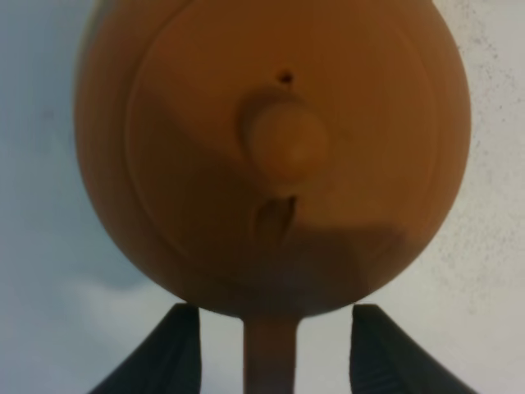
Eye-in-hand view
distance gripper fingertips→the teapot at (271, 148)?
~5.3 centimetres.
